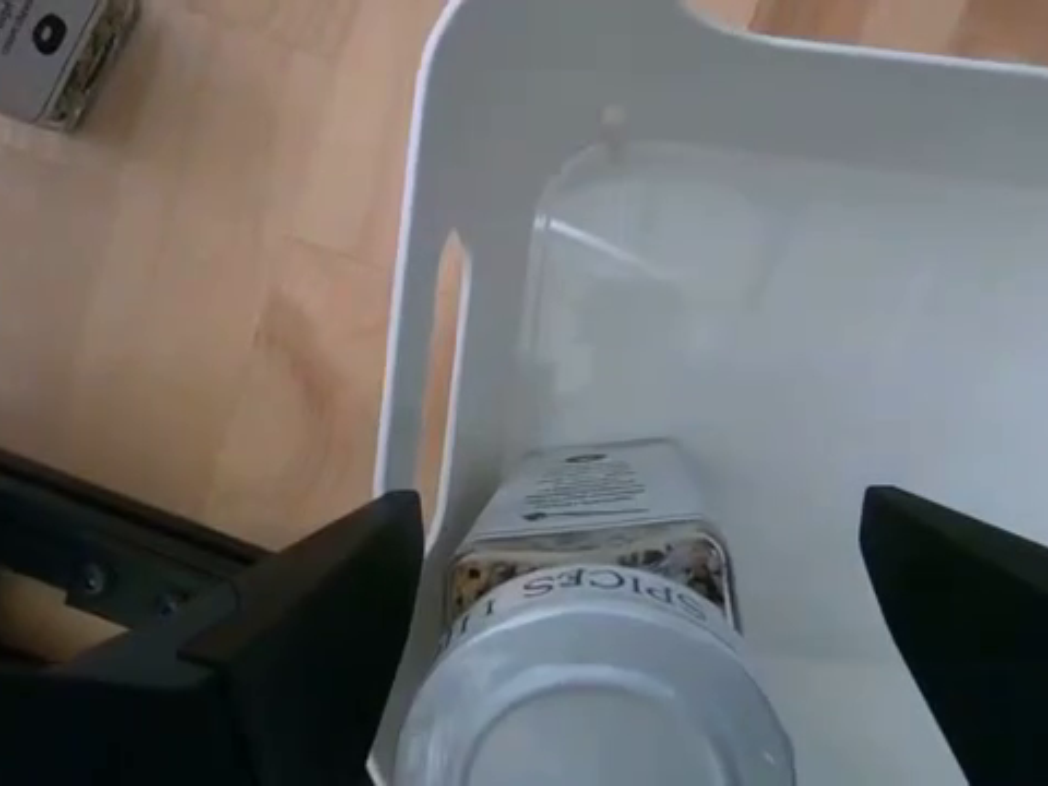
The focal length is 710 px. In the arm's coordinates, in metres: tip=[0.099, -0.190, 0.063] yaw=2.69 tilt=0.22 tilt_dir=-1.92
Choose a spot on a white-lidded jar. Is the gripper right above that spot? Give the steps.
White-lidded jar: at (594, 634)
Spot straight below the gripper: (632, 523)
Gap right in the picture ≈ -0.006 m
Gap up in the picture ≈ -0.002 m
Picture right, in the arm's axes = (cos(yaw), sin(yaw)) = (cos(2.69), sin(2.69)) = (-0.900, 0.436)
Picture up, in the arm's axes = (-sin(yaw), cos(yaw)) = (-0.436, -0.900)
Move = gap right · picture right + gap up · picture up = -0.006 · (-0.900, 0.436) + (-0.002) · (-0.436, -0.900) = (0.006, -0.001) m
Goal = tip + move = (0.099, -0.190) + (0.006, -0.001) = (0.105, -0.191) m
Distance to move = √(0.006² + (-0.001)²) = 0.006 m
Lined up (within 0.02 m)? 0.006 < 0.02, so yes
